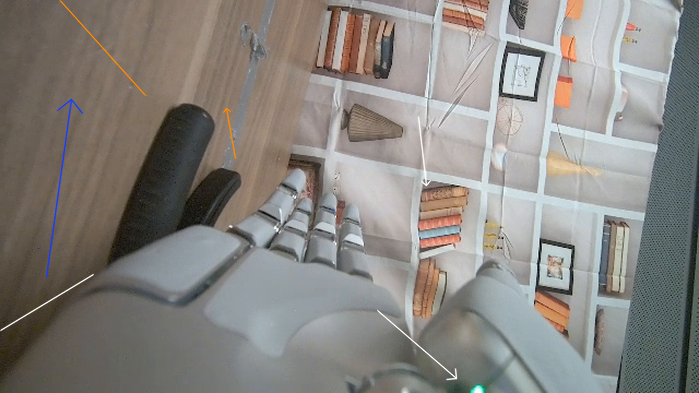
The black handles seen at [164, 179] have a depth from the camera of 13cm.
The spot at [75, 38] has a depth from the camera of 9cm.
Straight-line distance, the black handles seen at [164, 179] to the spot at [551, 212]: 70cm.
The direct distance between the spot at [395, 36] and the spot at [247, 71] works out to 42cm.
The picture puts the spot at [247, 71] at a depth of 23cm.
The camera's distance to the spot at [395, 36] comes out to 53cm.
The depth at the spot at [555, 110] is 56cm.
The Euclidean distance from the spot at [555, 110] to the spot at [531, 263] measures 33cm.
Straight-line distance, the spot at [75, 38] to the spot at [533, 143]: 69cm.
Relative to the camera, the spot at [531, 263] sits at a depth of 55cm.
